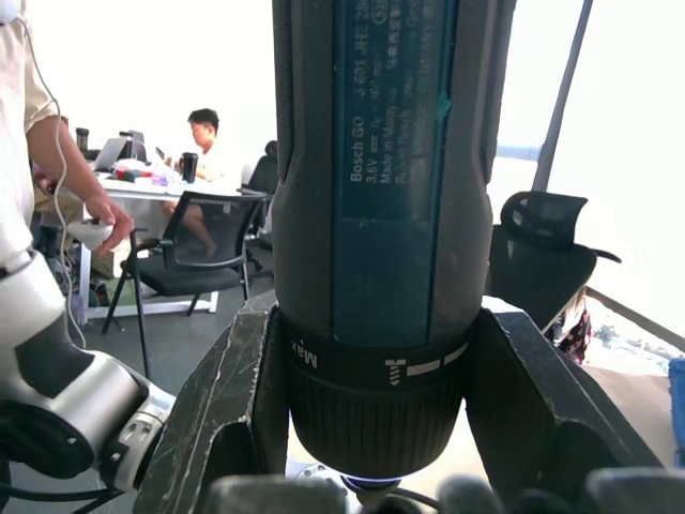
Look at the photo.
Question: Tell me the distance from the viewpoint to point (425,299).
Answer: 66 millimetres

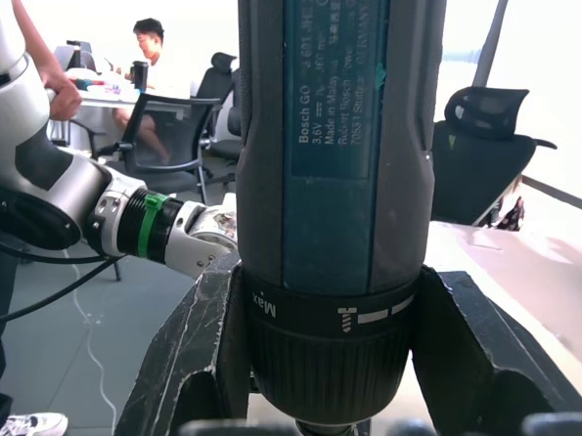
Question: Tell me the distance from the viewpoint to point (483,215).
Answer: 1005 millimetres

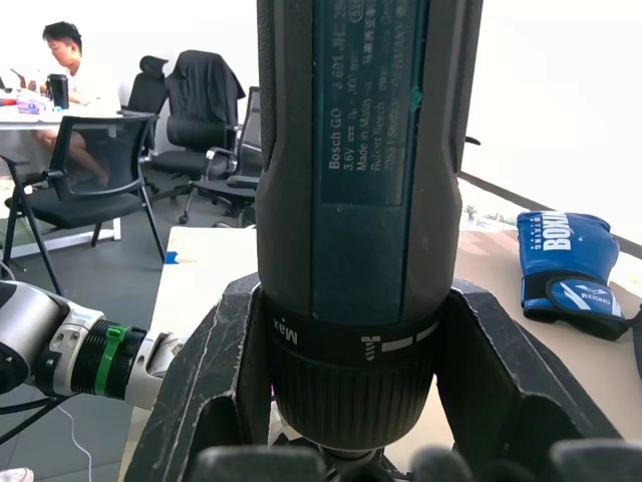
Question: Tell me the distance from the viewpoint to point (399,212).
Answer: 63 millimetres

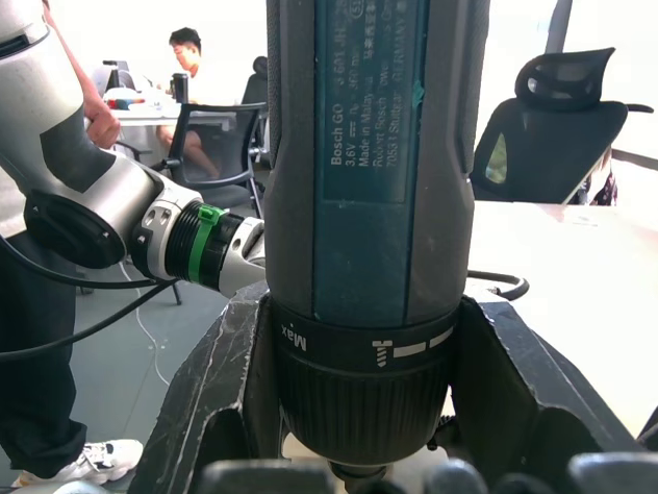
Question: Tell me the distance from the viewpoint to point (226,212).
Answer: 296 millimetres

